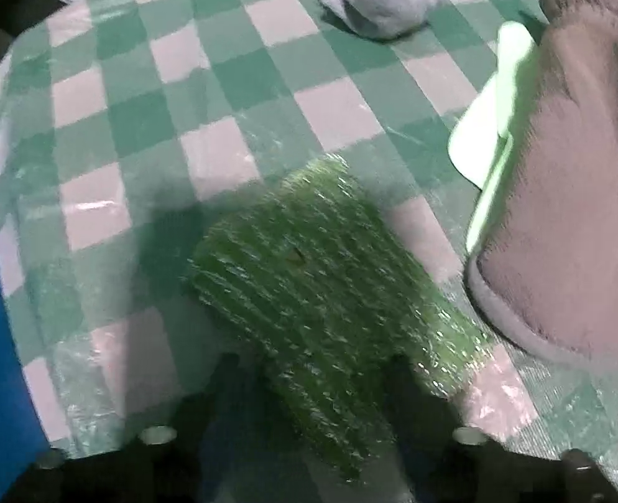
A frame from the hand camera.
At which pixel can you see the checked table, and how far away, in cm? (202, 50), 17cm
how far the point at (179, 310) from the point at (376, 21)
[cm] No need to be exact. 16
